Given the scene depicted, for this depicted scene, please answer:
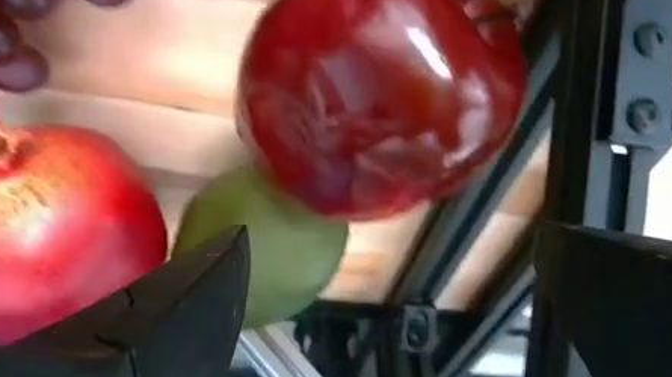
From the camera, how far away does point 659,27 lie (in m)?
0.128

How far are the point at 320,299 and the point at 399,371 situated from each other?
6.4 centimetres

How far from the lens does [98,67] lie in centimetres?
18.1

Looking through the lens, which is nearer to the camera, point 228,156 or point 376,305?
point 228,156

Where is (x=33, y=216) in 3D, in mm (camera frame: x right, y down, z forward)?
(-95, 9, 155)

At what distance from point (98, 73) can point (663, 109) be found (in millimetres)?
188

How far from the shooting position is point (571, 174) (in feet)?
0.459

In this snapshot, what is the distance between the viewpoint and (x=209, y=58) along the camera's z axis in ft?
0.590

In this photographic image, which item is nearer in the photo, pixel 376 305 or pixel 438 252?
pixel 438 252

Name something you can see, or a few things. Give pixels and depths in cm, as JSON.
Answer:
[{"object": "red apple", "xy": [376, 77], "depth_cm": 12.1}, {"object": "green fruit", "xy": [272, 249], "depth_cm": 17.8}, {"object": "pomegranate", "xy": [29, 226], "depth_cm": 15.4}]

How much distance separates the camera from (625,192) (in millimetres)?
133

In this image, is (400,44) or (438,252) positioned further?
(438,252)

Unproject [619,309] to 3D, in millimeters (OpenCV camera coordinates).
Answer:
(46, 20, 79)

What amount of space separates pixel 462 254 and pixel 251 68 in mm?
157

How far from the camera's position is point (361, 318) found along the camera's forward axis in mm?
309

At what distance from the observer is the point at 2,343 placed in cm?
16.5

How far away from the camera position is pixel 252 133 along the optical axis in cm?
14.0
